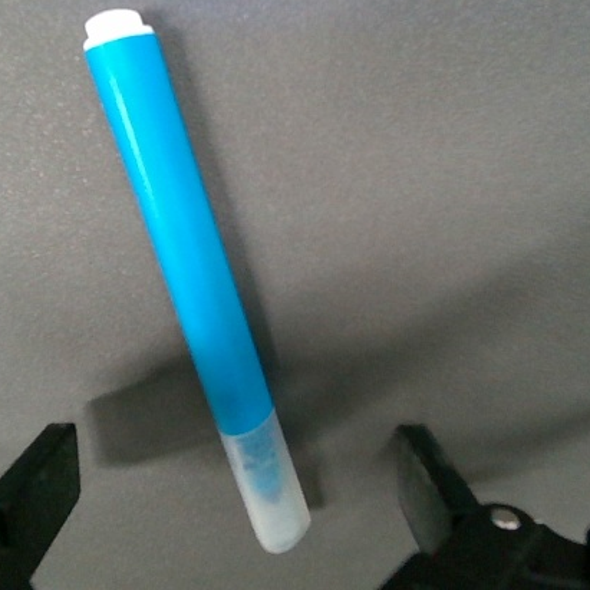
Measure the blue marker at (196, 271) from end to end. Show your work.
True span ≈ 13.4 cm
Endpoints: (109, 10), (289, 549)
Span in the image = √((289 - 109)² + (549 - 10)²) = 568 px
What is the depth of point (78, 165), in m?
0.134
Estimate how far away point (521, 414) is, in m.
0.138
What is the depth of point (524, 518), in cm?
10.4
